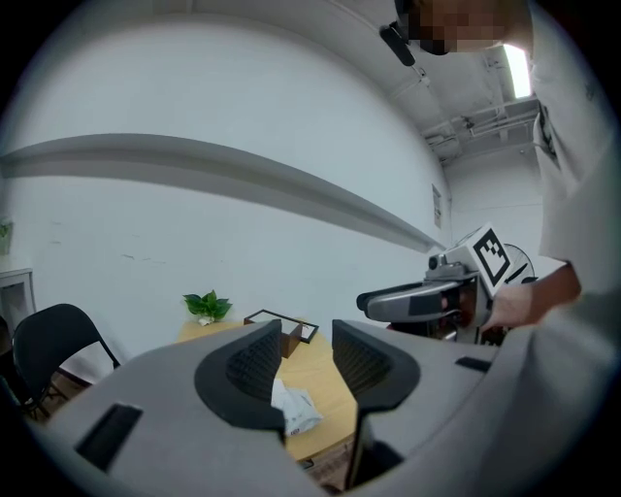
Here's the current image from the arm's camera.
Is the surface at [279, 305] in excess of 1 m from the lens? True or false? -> False
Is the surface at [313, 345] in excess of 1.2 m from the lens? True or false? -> False
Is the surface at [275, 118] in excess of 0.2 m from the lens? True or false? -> True
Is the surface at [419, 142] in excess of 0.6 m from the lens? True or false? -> True
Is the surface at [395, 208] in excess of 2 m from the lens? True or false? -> False
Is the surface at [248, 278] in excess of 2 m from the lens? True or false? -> False
